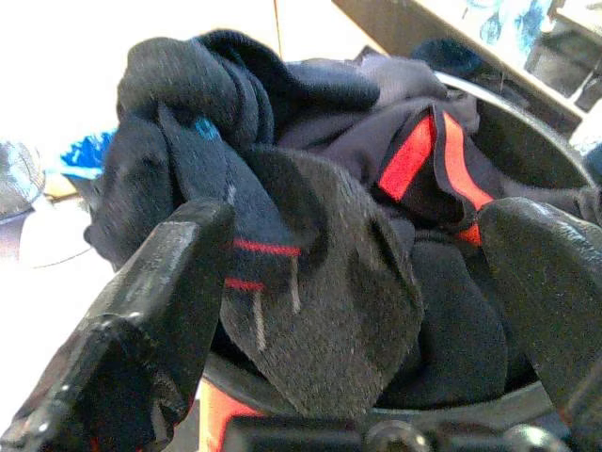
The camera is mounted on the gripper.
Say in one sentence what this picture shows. A gripper is held over a round dark container filled with dark socks and other clothing, some with red or orange stripes.
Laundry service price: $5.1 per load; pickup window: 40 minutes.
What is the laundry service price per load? $5.1 per load
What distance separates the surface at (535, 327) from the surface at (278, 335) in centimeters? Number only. 8.4
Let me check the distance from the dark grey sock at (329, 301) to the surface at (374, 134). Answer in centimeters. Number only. 9.9
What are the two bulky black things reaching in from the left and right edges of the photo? They look like the fingers of the gripper.
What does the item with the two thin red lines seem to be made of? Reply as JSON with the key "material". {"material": "knitted fabric"}
